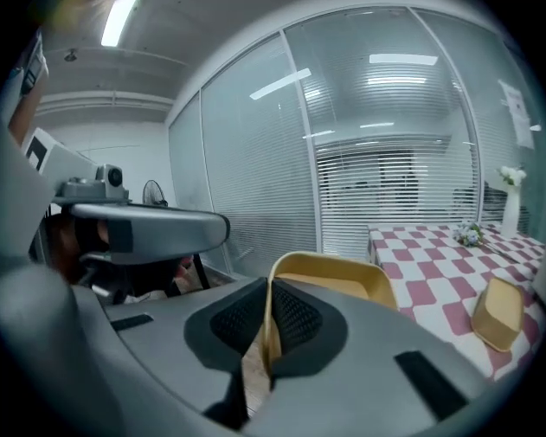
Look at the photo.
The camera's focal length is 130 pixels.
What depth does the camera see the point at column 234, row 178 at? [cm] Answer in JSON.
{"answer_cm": 105.9}
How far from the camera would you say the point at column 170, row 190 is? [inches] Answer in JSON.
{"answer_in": 70.9}
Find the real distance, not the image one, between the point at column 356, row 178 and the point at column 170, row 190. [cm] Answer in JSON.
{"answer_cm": 244.8}
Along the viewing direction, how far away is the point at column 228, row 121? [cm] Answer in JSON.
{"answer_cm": 94.0}
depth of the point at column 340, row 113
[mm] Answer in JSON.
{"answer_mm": 555}
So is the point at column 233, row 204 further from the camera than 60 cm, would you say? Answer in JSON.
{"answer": true}
